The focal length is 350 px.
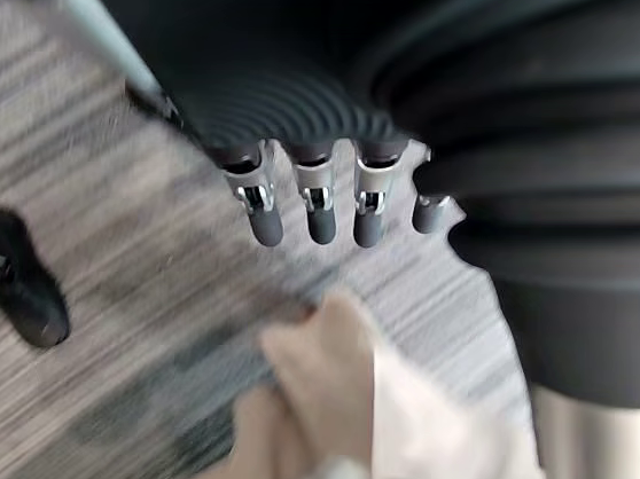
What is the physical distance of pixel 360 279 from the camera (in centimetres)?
53.6

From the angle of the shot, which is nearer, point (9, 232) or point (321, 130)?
point (321, 130)

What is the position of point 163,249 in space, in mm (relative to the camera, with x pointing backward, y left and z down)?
(-484, 215, 15)

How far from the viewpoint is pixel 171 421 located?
505 millimetres

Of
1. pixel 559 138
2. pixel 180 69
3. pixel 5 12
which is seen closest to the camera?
pixel 559 138

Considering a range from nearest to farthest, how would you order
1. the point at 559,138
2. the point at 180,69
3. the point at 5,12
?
1. the point at 559,138
2. the point at 180,69
3. the point at 5,12

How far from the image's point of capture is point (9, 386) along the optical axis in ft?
1.53

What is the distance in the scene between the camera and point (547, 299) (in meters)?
0.06

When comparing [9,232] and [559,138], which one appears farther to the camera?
[9,232]

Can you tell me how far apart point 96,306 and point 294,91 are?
1.691 feet

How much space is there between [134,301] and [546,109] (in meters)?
0.53

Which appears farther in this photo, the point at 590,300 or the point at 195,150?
the point at 195,150

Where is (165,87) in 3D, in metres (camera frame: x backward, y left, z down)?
(-0.081, 0.034, -0.033)

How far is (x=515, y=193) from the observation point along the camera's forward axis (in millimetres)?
57

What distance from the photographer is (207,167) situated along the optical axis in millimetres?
485

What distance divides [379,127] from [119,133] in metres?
0.47

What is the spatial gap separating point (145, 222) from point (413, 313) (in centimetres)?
41.7

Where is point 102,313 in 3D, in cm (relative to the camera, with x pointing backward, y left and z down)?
(-48.0, 29.7, 10.2)

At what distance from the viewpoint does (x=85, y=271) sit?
471 millimetres

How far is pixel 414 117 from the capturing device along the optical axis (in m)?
0.07

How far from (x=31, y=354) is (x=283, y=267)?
14.00 inches

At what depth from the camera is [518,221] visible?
6.0 cm

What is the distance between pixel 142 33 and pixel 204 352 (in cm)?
50.1
